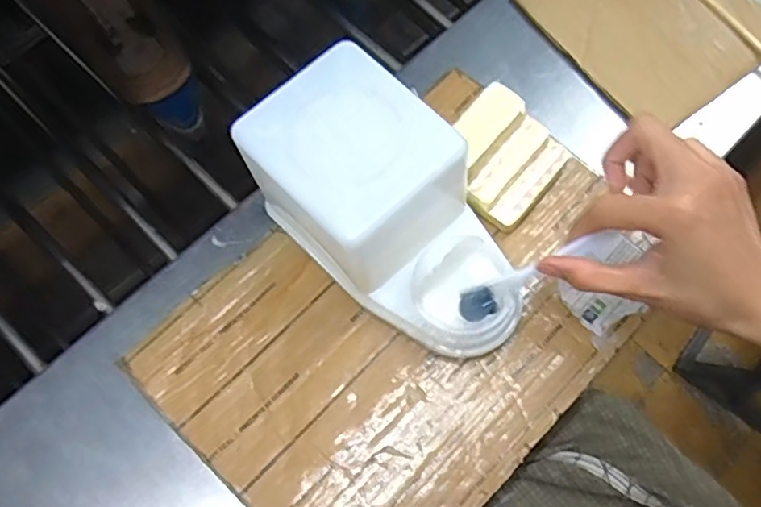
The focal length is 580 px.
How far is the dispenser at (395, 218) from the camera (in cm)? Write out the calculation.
Edge pixels: (274, 90), (517, 326)
Actual size ~ 21.6 cm
Apparent size = sqrt((517 - 274)**2 + (326 - 90)**2) = 339 px
Distance = focal length * actual size / apparent size = 580 * 21.6 / 339 = 37.0 cm
